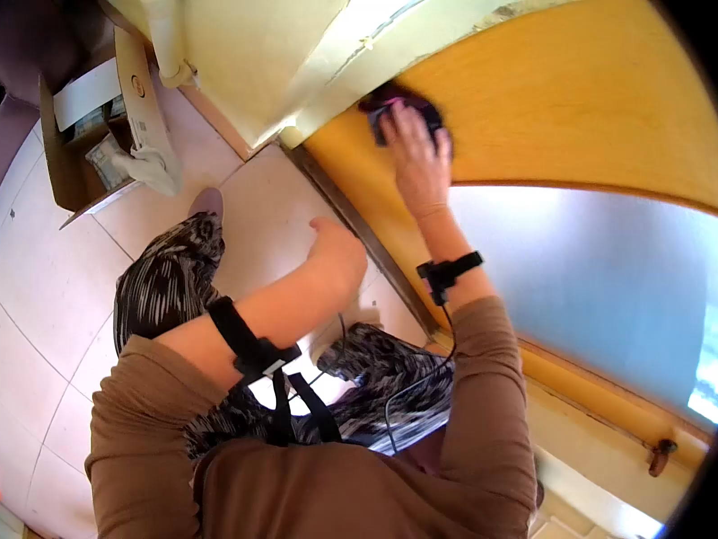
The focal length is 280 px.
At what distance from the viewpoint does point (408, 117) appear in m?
0.306

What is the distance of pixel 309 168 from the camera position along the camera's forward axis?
26.71 inches

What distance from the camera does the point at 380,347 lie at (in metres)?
0.692

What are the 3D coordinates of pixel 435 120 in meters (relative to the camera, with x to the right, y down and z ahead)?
(0.099, -0.180, 0.294)

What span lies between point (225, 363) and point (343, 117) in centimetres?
39.6

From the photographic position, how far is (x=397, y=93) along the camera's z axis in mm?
286

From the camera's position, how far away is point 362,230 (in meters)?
0.763

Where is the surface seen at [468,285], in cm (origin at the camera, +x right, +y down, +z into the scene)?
(14.6, 2.1, 34.6)

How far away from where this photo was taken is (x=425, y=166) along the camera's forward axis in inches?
13.49

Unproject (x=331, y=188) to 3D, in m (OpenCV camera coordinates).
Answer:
(-0.070, -0.214, 0.710)

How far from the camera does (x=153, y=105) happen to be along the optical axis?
37.7 centimetres

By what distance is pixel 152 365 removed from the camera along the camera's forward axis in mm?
150

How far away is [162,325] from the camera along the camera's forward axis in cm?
18.6
